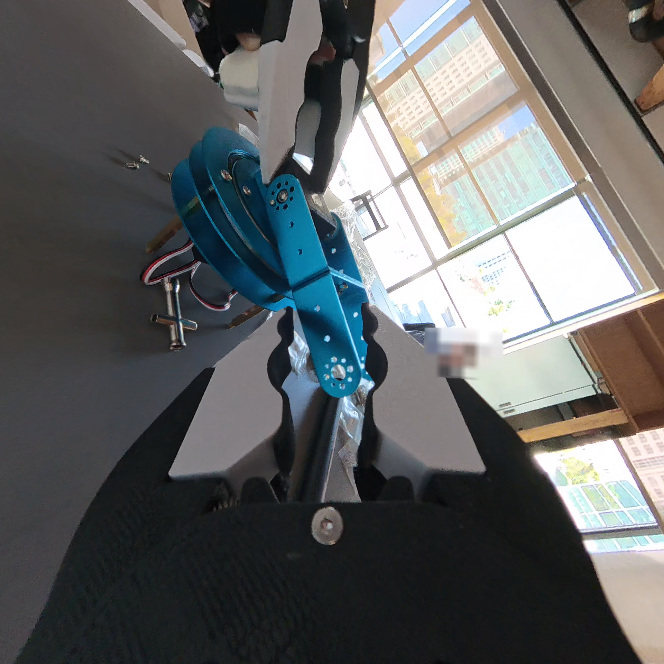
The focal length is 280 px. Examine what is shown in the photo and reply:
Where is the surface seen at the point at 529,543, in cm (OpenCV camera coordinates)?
(3.6, 3.9, 5.1)

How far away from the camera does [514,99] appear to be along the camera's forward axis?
9.774 ft

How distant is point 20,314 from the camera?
0.115 metres

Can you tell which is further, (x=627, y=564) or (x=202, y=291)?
(x=627, y=564)

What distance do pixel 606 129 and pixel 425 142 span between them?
1.692 m

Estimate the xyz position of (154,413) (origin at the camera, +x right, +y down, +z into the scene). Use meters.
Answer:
(-0.090, 0.042, 0.141)

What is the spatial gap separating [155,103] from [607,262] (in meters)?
3.871

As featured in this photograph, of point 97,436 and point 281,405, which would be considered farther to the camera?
point 97,436

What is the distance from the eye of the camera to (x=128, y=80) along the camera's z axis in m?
0.234

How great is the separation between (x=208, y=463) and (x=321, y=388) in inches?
8.54

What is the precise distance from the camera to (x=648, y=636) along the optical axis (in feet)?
8.727

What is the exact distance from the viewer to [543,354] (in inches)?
121.25

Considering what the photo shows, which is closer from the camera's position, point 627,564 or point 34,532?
point 34,532

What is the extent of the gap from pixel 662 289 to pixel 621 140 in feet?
4.464

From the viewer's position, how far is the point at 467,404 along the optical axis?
0.079 m

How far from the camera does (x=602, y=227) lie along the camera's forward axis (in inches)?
106.64

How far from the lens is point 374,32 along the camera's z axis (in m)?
3.492
